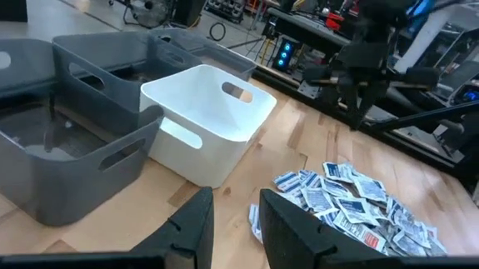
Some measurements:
Operator: Distance of the white bin at pixel (197,146) from the gripper fingertips (mm)? Leave out the unit.
Robot: 197
Operator: tcp to the grey bin at pixel (54,144) along the approach axis, how far
(Unit: mm) Leave out the unit.
Robot: 224
Operator: How far must I translate sideways so my jaws align with the grey bin at pixel (54,144) (mm)? Leave out the unit. Use signs: + is right.
Robot: -214
